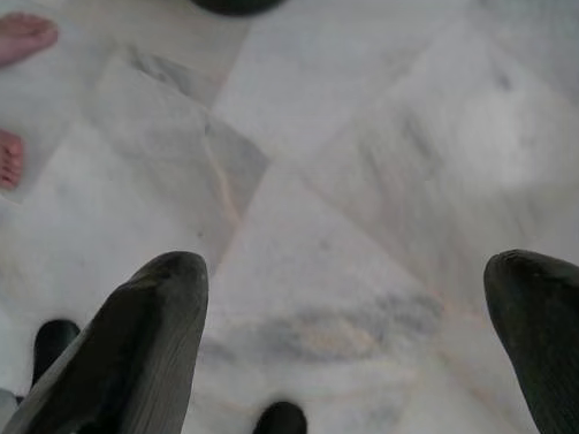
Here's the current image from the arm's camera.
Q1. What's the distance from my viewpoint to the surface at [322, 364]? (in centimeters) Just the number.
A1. 65.7

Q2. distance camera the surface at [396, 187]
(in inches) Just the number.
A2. 28.1

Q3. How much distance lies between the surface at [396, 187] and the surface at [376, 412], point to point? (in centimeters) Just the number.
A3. 32.8

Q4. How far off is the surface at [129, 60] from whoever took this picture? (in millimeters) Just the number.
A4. 775

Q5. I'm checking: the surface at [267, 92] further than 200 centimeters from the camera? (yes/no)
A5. No.

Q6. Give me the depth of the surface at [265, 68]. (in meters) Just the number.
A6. 0.759

